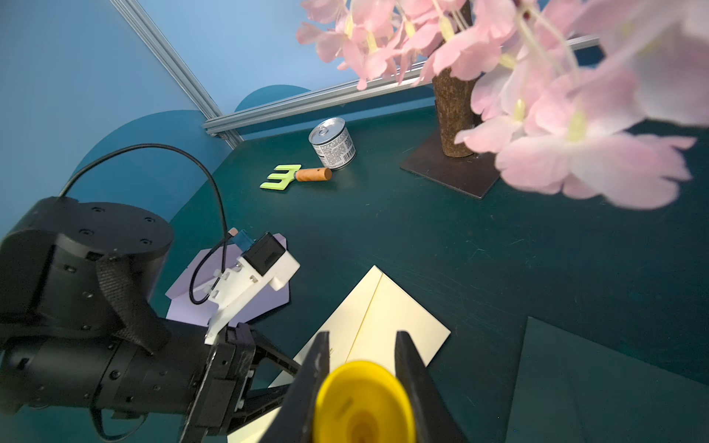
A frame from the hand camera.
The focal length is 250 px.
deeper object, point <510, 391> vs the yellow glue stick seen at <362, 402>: Point <510, 391>.
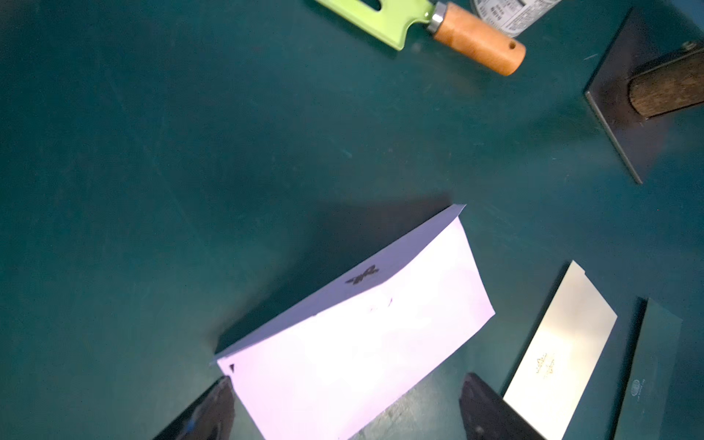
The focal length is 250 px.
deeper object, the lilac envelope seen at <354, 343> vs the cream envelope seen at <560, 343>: The cream envelope.
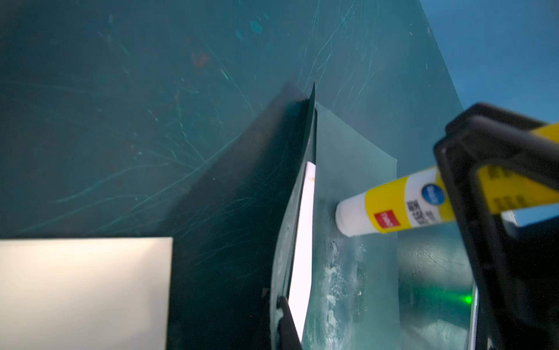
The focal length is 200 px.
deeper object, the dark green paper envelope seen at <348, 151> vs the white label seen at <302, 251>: The dark green paper envelope.
